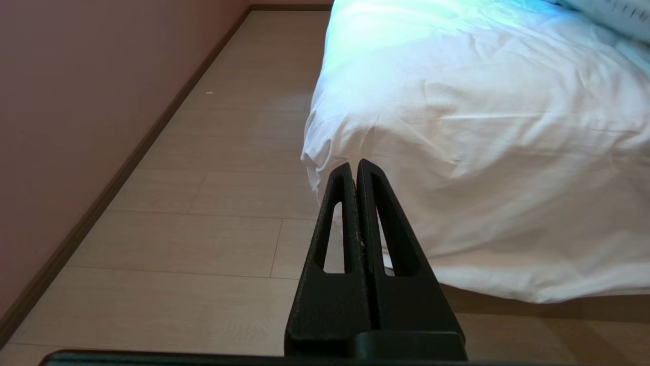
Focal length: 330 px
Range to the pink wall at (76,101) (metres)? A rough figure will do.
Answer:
0.92 metres
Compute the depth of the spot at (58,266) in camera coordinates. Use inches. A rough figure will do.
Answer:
34 inches
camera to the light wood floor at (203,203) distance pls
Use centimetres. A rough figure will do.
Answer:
103 centimetres
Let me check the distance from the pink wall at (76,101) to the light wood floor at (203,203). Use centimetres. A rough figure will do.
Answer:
45 centimetres
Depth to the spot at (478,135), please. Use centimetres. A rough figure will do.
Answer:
38 centimetres
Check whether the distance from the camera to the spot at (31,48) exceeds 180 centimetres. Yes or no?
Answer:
No
